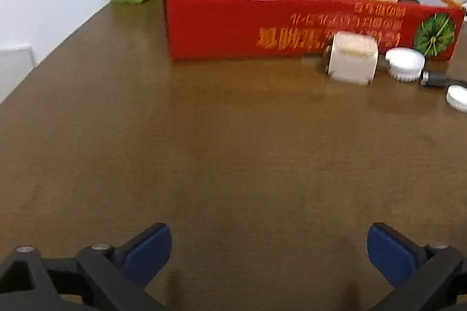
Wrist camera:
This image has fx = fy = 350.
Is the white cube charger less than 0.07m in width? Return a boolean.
true
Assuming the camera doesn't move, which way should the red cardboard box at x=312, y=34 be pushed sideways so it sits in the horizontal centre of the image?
left
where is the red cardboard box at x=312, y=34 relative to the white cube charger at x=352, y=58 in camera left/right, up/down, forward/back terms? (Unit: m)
0.032m left, 0.028m up and 0.024m forward
